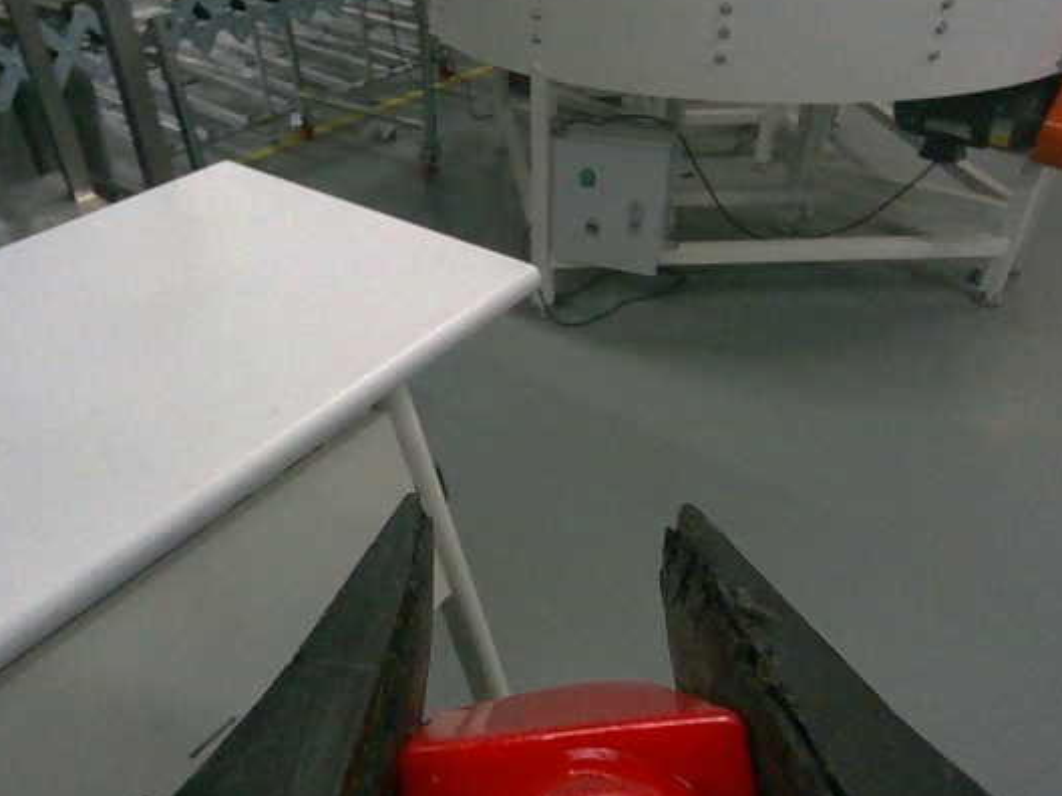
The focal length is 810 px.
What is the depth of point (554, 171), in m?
1.799
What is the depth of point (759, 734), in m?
0.071
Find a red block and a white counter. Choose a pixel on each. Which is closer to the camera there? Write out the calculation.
Red block: pixel (580, 748), depth ≈ 6.9 cm
White counter: pixel (81, 364), depth ≈ 64.2 cm
Compare the depths: 6.9 < 64.2
Closer to the camera: red block
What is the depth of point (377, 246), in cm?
77.1
